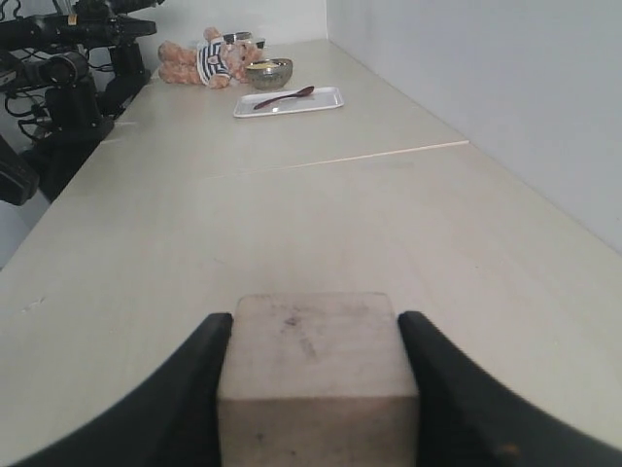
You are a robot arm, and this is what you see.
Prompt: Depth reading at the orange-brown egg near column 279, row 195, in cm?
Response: not in frame

Prompt: For this photo, is the spot at pixel column 53, row 32 or the wall near column 467, row 77 closer to the camera?
Response: the wall near column 467, row 77

Prompt: Locate a metal bowl and estimate the distance from the camera (cm).
Response: column 270, row 72, 138.4 centimeters

Prompt: I'd like the distance from the camera to the white tray. Answer in cm.
Response: 122.4 centimeters

Prompt: Give a pixel on a teddy bear, and its distance along the optical axis in cm.
Response: column 209, row 60, 152.2 centimeters

